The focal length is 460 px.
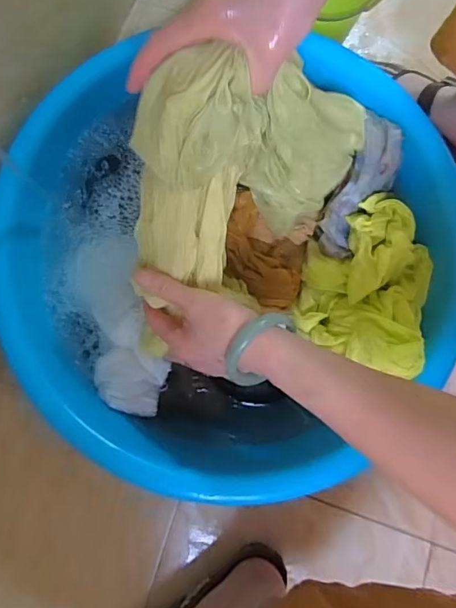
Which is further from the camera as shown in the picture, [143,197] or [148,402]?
[148,402]

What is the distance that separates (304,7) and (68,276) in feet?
1.22

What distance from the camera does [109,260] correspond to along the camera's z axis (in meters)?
0.52

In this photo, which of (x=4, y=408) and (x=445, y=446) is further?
(x=4, y=408)

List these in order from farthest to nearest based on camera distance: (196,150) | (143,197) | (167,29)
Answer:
(143,197)
(196,150)
(167,29)

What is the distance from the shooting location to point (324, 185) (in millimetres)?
481

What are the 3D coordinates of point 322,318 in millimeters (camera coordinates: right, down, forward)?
(102, 8, 516)

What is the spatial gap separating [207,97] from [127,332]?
286 millimetres

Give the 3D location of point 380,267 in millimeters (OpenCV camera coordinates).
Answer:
(156, -44, 476)

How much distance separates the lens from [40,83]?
1.624 ft

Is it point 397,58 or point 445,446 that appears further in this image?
point 397,58

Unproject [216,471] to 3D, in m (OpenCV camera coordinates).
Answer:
(-0.012, 0.142, 0.460)

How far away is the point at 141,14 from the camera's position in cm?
65.5

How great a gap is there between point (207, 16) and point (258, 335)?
0.23 meters

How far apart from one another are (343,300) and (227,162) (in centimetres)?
23.2

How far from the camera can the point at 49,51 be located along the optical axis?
1.608ft

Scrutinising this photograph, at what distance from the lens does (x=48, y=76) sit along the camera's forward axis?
507 millimetres

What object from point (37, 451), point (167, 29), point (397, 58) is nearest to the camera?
point (167, 29)

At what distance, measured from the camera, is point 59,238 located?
0.51m

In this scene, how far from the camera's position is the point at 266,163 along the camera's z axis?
1.428ft

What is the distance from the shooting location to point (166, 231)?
0.40 meters

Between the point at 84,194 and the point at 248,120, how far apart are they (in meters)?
0.26

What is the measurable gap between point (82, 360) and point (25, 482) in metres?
0.20
